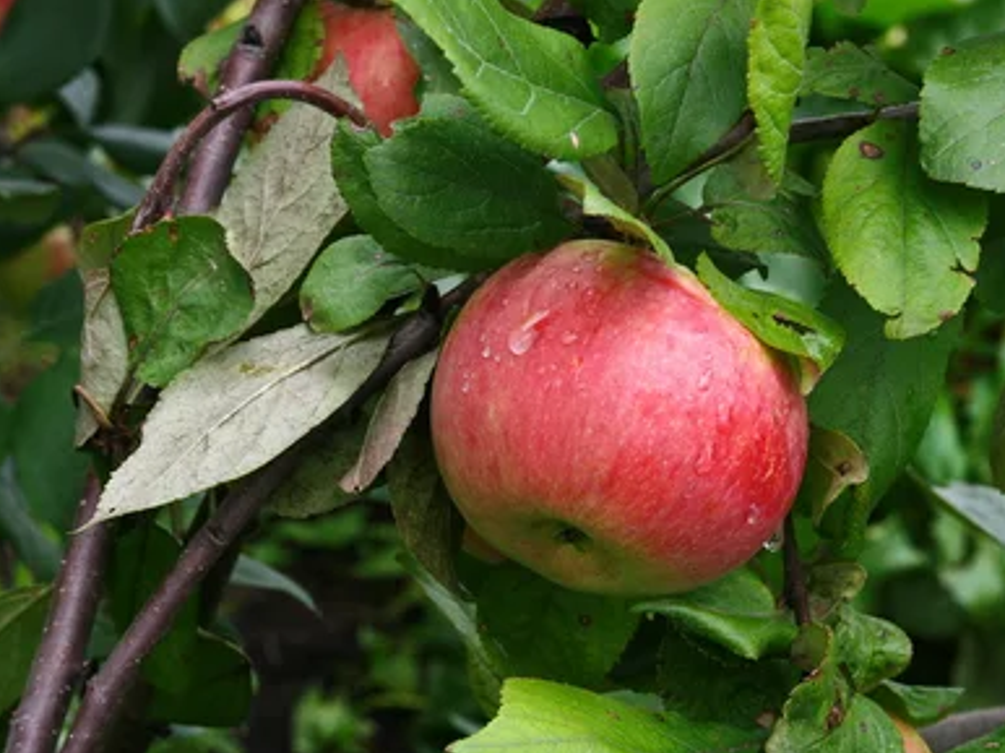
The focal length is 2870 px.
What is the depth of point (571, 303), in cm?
59.6
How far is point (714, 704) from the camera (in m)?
0.635
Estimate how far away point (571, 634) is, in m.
0.684
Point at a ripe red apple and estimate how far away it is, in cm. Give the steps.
Location: (615, 423)
Endpoints: (454, 329), (779, 522)
Size in pixels = √((779 - 454)² + (522 - 329)²) = 378 px
Actual size ≈ 7.8 cm
Depth = focal length · actual size / size in pixels = 2870 · 7.8 / 378 = 59.2 cm
